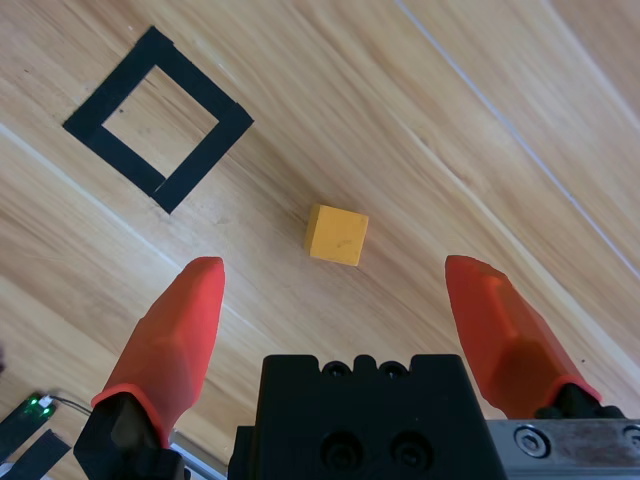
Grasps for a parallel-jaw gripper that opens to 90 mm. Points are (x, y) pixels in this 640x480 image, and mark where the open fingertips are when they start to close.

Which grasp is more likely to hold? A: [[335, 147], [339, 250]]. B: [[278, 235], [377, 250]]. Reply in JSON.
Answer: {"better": "B", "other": "finger_hits_object"}

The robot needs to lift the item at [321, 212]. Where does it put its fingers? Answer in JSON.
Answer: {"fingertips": [[295, 224], [366, 240]]}

